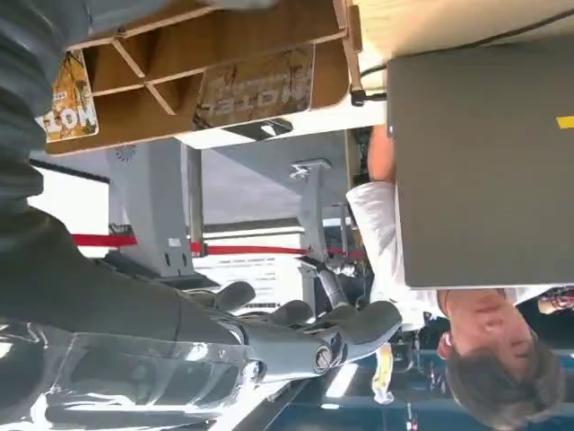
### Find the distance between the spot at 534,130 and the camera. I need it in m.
0.342

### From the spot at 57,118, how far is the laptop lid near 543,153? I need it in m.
0.370

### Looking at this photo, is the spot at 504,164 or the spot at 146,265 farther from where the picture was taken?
spot at 146,265

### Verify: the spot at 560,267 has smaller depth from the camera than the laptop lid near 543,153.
Yes

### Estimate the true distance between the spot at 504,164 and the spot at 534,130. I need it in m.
0.046

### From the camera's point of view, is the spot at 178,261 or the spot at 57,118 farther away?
spot at 178,261

